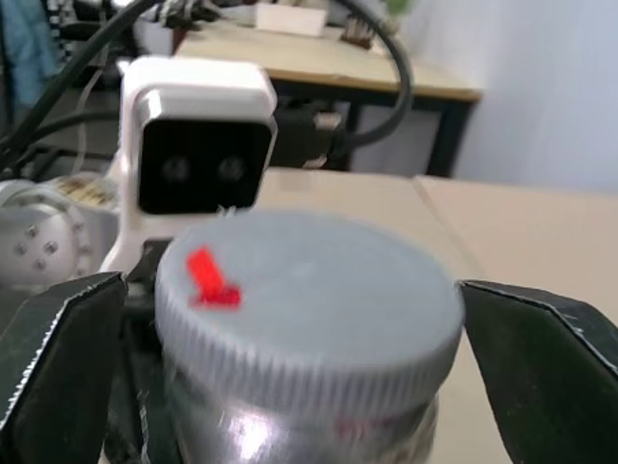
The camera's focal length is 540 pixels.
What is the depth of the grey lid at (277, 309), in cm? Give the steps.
True size ≈ 5.1 cm
Endpoints: (156, 287), (457, 342)
Size in the image = √((457 − 156)² + (342 − 287)²) = 306 px
Distance = focal length × true size ÷ size in the image = 540 × 5.1 ÷ 306 = 9.0 cm
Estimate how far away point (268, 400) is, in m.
0.08
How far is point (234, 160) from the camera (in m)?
0.17
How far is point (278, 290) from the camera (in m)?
0.09
